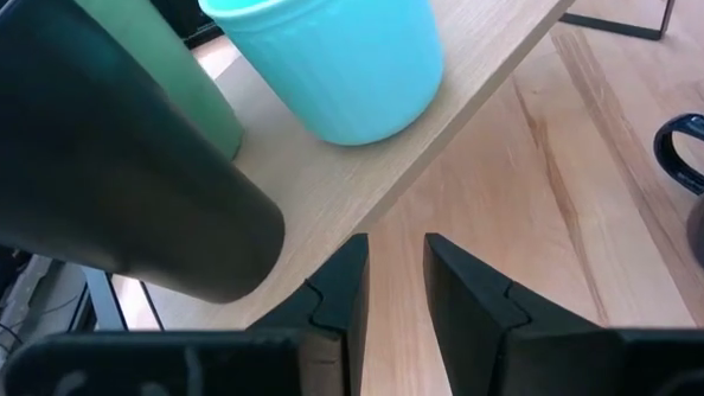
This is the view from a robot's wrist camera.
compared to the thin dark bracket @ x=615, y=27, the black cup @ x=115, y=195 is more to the left in this shot.
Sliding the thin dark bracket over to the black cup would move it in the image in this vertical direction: down.
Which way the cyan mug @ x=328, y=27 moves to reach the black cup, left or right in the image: left.
